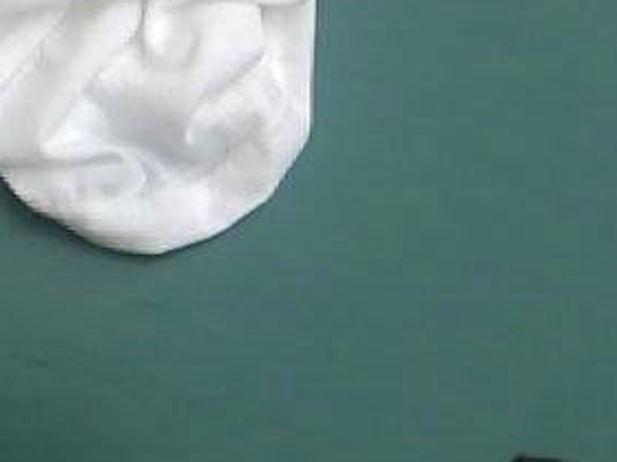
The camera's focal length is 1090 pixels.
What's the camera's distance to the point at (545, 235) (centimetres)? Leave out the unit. 37.9
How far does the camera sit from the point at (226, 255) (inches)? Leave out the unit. 13.5
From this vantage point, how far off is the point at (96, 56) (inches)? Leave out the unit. 12.7
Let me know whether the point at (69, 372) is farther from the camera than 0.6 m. No.
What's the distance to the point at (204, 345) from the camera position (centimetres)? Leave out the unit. 33.4
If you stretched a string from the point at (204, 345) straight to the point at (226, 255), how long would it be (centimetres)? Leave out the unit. 3.0
